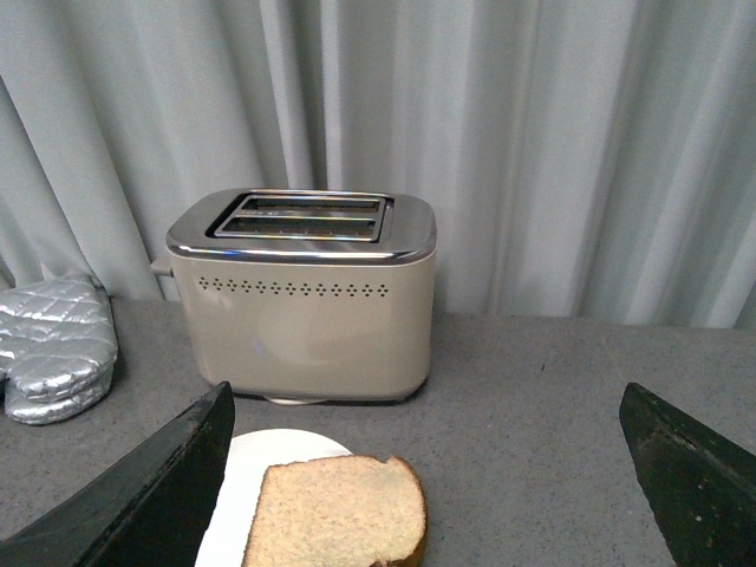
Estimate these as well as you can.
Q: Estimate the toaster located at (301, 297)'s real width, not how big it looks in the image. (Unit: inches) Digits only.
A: 9.2
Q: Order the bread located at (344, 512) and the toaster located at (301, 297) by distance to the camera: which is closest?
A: bread
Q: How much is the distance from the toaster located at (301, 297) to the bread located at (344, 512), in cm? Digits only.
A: 17.9
